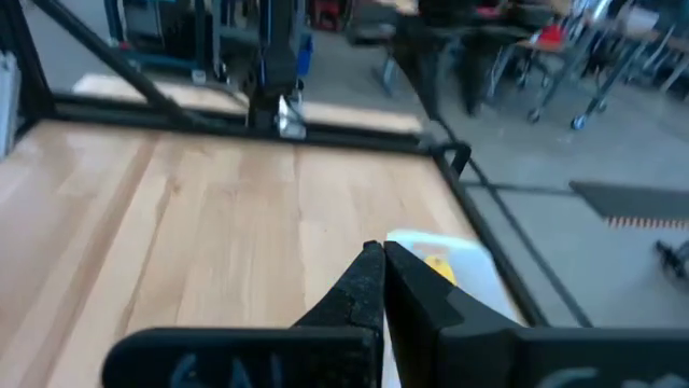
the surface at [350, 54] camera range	374.2 cm.
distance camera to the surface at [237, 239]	47.1 cm.
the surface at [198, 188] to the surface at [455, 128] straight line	269.7 cm.
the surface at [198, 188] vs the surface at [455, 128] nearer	The surface at [198, 188].
